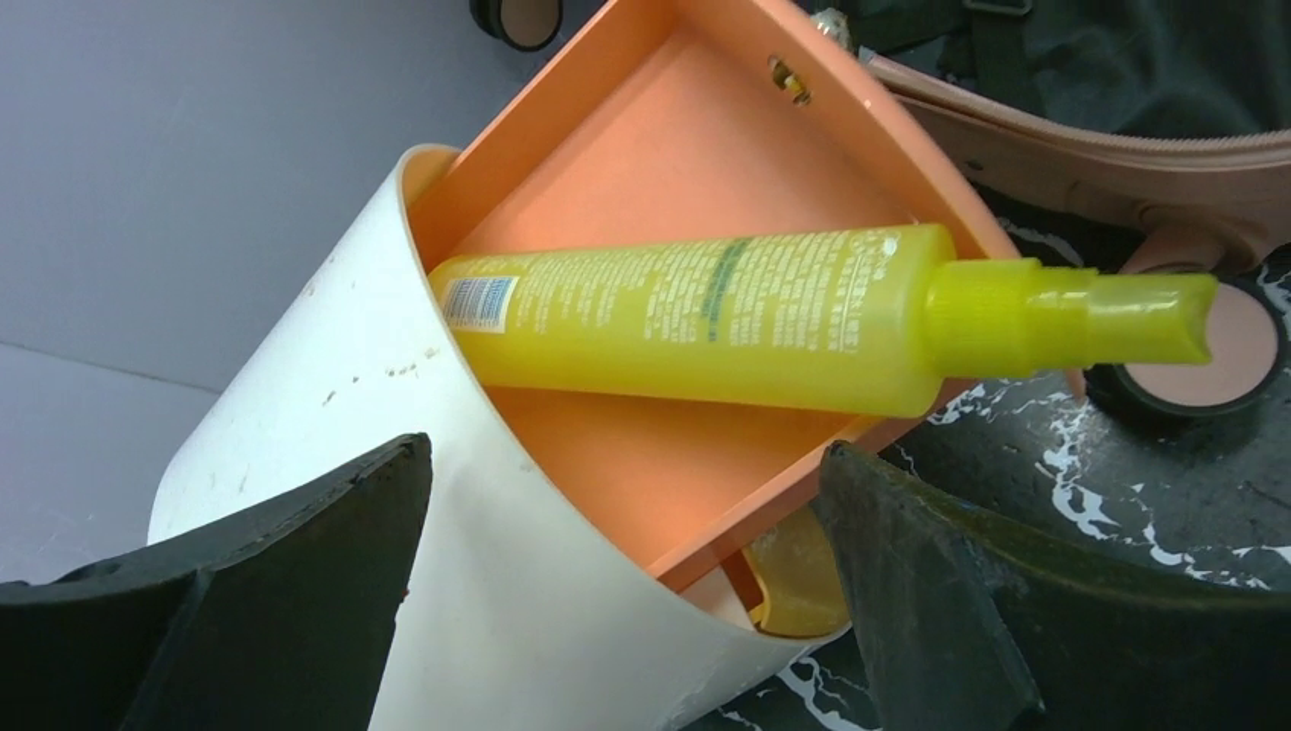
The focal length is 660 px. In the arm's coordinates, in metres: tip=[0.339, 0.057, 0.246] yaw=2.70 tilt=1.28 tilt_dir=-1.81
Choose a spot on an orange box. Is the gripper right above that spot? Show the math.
Orange box: pixel (656, 143)
Where the gripper would land: (719, 481)
Gap right in the image ≈ -0.019 m
Gap up in the image ≈ 0.125 m
Image right, in the arm's axes = (cos(yaw), sin(yaw)) = (cos(2.70), sin(2.70)) = (-0.904, 0.427)
Image up, in the arm's axes = (-sin(yaw), cos(yaw)) = (-0.427, -0.904)
Move = gap right × image right + gap up × image up = -0.019 × (-0.904, 0.427) + 0.125 × (-0.427, -0.904) = (-0.036, -0.121) m
New position = tip + move = (0.339, 0.057) + (-0.036, -0.121) = (0.303, -0.064) m
Distance to move = √((-0.036)² + (-0.121)²) = 0.126 m
Lined up (within 0.02 m)? 0.126 ≥ 0.02, so no
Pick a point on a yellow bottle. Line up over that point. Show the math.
Yellow bottle: pixel (813, 320)
Where the gripper would land: (719, 481)
Gap right in the image ≈ 0.046 m
Gap up in the image ≈ 0.022 m
Image right, in the arm's axes = (cos(yaw), sin(yaw)) = (cos(2.70), sin(2.70)) = (-0.904, 0.427)
Image up, in the arm's axes = (-sin(yaw), cos(yaw)) = (-0.427, -0.904)
Move = gap right × image right + gap up × image up = 0.046 × (-0.904, 0.427) + 0.022 × (-0.427, -0.904) = (-0.051, 0.000) m
New position = tip + move = (0.339, 0.057) + (-0.051, 0.000) = (0.288, 0.057) m
Distance to move = √((-0.051)² + 0.000²) = 0.051 m
Lined up to begin with (within 0.02 m)? 0.051 ≥ 0.02, so no
